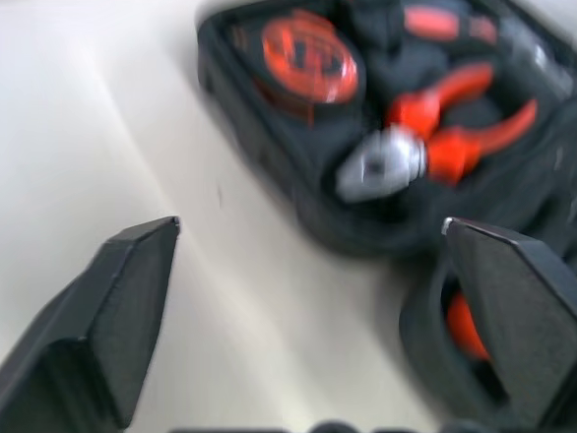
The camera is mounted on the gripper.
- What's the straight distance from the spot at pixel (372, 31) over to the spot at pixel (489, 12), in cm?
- Approximately 11.9 centimeters.
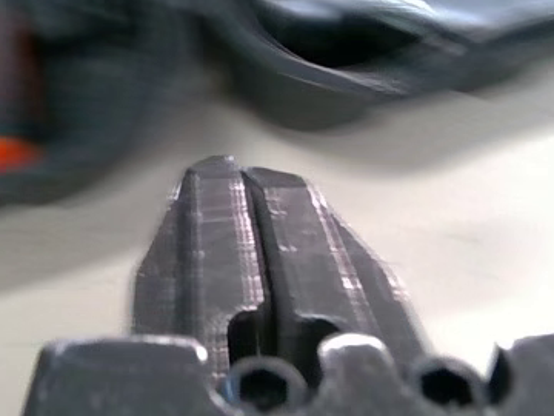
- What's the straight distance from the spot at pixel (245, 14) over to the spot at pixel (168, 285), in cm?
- Approximately 8.2 centimeters.
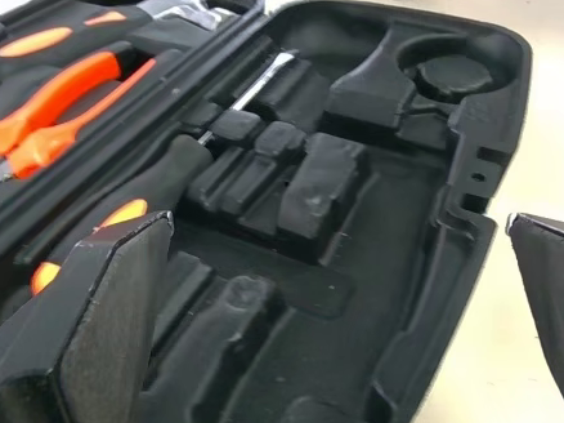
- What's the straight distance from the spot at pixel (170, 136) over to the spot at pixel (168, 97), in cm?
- Approximately 2.0 centimeters.
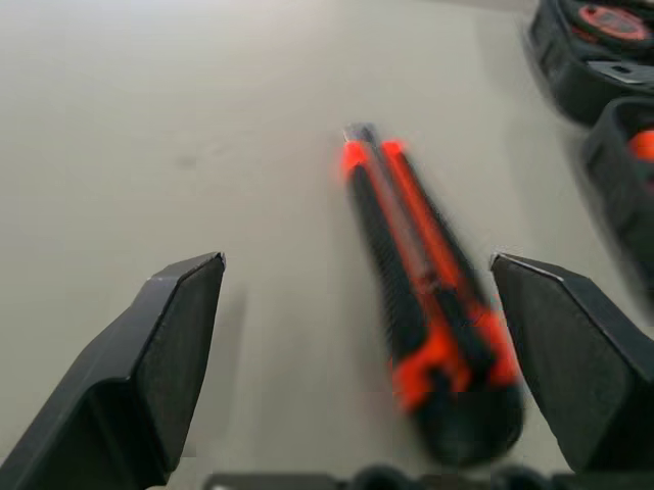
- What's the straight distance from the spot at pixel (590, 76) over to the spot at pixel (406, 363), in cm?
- Approximately 20.2 centimeters.
